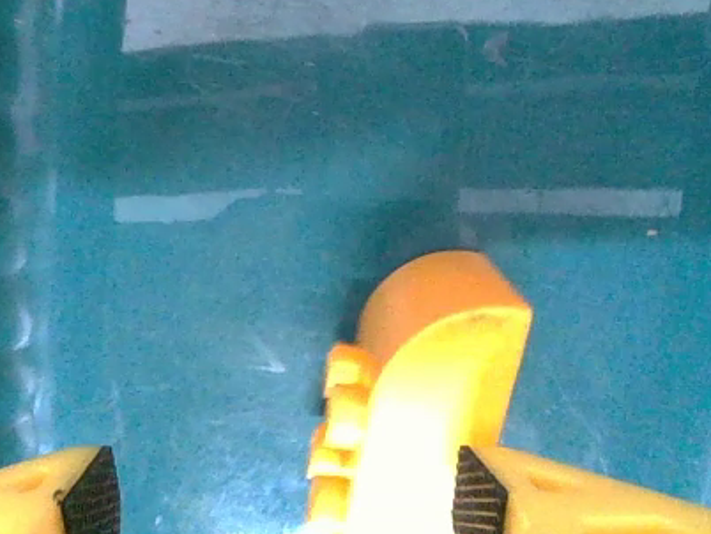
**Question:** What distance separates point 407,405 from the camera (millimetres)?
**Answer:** Somewhere near 101 millimetres.

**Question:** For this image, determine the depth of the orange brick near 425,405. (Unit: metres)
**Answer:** Depth: 0.101 metres.

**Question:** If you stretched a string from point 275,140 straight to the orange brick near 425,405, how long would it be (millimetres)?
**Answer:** Straight line: 55 millimetres.

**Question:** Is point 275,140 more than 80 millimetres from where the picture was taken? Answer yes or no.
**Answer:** yes

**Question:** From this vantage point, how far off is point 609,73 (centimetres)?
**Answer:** I'd estimate 12.0 centimetres.

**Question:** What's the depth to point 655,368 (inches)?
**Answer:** I'd estimate 5.2 inches.

